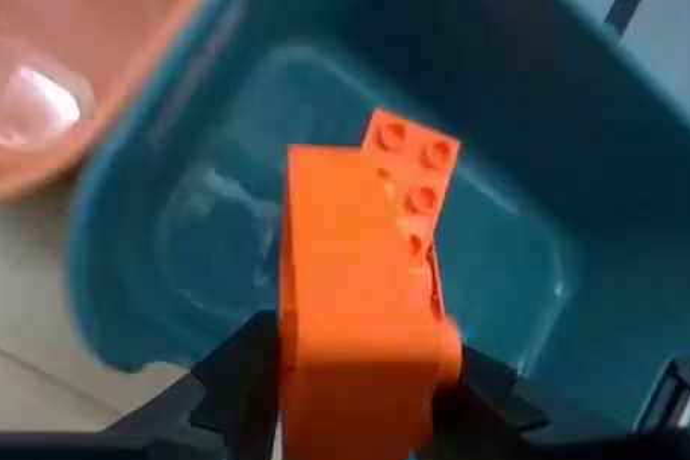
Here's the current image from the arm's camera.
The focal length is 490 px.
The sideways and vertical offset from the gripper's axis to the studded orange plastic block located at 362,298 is 0 mm right and 21 mm up.
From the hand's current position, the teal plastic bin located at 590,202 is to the right.
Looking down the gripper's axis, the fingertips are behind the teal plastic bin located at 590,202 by 119 mm.
